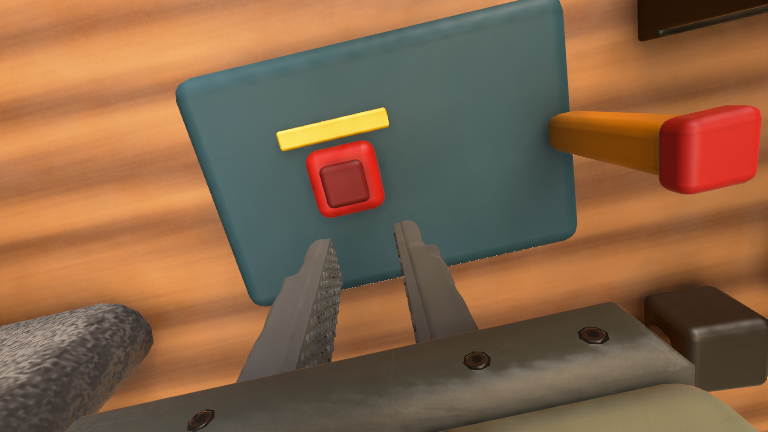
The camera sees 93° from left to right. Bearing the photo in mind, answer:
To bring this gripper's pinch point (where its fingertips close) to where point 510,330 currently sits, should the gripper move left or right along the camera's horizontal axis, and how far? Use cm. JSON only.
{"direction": "right", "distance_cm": 3.3}

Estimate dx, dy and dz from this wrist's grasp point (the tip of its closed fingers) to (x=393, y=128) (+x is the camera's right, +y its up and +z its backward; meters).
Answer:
(0.014, 0.072, -0.042)

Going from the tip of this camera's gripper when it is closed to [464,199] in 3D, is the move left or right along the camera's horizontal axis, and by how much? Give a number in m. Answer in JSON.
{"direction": "right", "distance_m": 0.061}

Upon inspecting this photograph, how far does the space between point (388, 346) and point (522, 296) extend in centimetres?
14.5

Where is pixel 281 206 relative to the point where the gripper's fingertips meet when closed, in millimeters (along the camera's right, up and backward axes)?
(-58, 24, -54)

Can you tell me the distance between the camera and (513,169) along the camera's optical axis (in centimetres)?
23.8

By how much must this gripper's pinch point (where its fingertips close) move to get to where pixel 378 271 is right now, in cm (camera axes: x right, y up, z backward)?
(0.5, -2.0, -7.0)

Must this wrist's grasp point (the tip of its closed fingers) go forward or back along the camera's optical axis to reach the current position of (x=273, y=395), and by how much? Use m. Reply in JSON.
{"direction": "back", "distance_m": 0.117}

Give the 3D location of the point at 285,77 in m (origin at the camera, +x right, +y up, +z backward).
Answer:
(-0.058, 0.081, -0.216)

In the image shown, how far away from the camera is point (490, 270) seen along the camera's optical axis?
0.359m

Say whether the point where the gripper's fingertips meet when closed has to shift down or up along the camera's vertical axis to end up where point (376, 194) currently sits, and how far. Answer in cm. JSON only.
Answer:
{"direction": "up", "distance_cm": 3.2}

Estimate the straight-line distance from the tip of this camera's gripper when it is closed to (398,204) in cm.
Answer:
6.5

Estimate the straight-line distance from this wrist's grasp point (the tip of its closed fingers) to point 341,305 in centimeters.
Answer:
19.4

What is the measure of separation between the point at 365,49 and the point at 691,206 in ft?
1.119

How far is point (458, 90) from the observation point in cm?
22.2

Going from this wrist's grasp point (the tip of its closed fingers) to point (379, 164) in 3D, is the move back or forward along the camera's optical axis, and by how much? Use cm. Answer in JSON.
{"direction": "forward", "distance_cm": 4.9}

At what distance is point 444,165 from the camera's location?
0.235 meters

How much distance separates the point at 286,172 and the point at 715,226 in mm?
402

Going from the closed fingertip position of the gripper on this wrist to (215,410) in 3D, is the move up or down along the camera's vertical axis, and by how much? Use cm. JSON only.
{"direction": "down", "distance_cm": 1.7}

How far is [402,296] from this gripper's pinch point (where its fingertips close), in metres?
0.190
